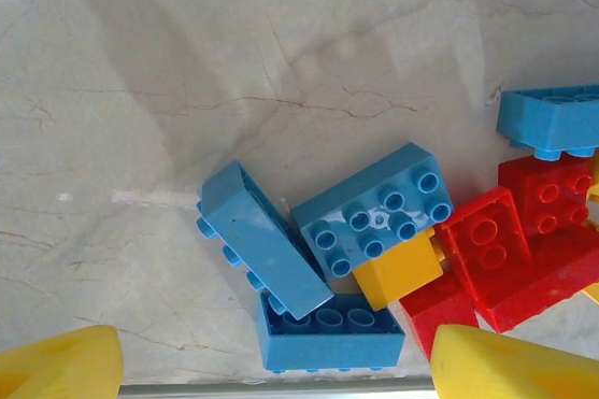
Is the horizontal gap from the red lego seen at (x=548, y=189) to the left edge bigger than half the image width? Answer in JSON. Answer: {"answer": "yes"}
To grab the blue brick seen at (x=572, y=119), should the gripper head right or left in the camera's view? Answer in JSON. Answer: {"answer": "right"}
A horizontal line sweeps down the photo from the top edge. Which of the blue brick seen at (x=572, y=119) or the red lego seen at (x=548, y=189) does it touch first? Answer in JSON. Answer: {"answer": "the blue brick"}
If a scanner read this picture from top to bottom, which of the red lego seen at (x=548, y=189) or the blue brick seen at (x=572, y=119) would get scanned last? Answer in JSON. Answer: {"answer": "the red lego"}
